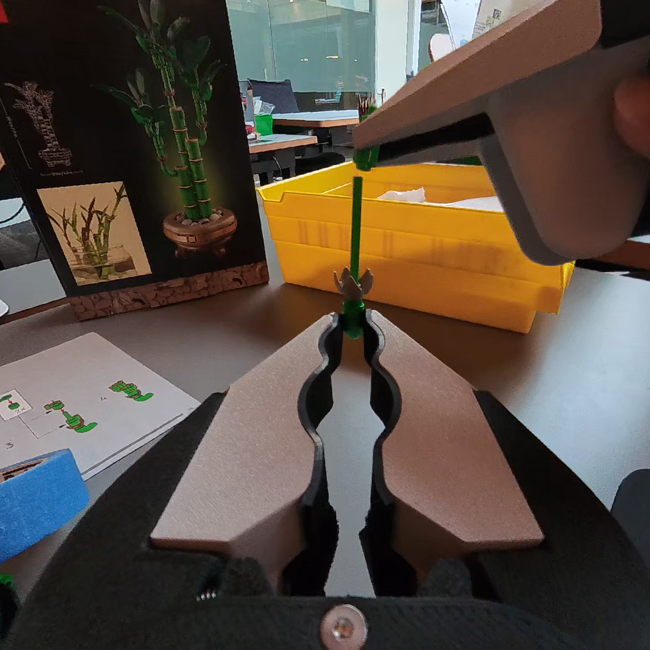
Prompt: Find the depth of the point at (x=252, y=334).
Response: roughly 0.37 m

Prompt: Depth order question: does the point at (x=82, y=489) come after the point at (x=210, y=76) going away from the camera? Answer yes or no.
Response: no

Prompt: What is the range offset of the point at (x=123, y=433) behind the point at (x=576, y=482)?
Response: roughly 0.19 m

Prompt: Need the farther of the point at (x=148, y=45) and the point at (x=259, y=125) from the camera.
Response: the point at (x=259, y=125)

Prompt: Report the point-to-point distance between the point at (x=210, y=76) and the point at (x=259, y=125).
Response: roughly 2.21 m

